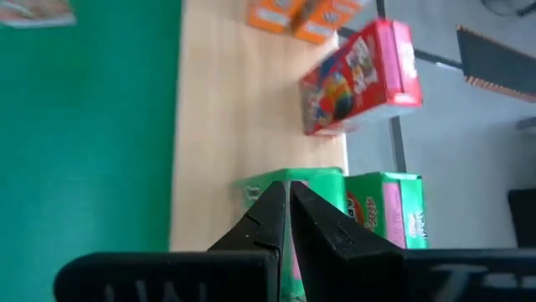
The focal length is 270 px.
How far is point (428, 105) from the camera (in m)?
1.767
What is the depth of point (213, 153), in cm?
26.9
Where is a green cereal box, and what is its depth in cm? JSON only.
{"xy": [383, 193], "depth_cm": 19.1}
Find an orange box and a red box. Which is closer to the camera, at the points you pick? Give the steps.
Orange box: pixel (270, 13), depth: about 28.8 cm
Red box: pixel (360, 88), depth: about 23.4 cm
Compare the depths: 23.4 < 28.8
Answer: red box
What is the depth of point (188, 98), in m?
0.270
